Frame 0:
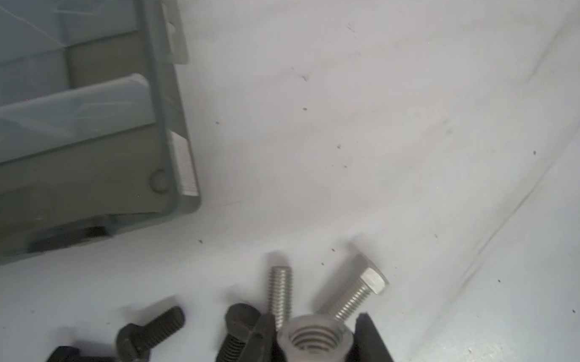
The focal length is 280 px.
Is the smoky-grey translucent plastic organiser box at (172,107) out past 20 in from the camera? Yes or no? no
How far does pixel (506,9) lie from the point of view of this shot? 7.7 in
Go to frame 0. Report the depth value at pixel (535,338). 6.9 in
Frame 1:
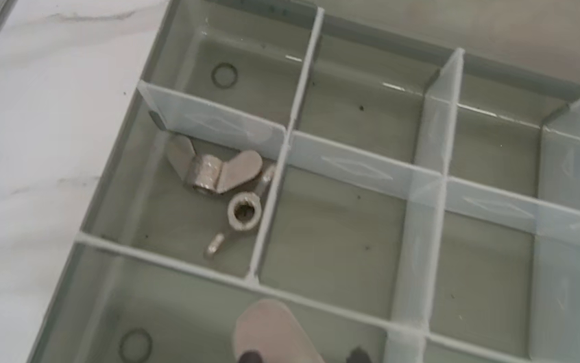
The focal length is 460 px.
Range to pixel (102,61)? 10.8 in
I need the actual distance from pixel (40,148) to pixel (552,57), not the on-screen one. 12.2 in
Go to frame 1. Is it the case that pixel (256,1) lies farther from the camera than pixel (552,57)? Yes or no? no
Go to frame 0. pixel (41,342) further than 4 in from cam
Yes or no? yes
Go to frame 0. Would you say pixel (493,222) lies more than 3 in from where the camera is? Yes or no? yes
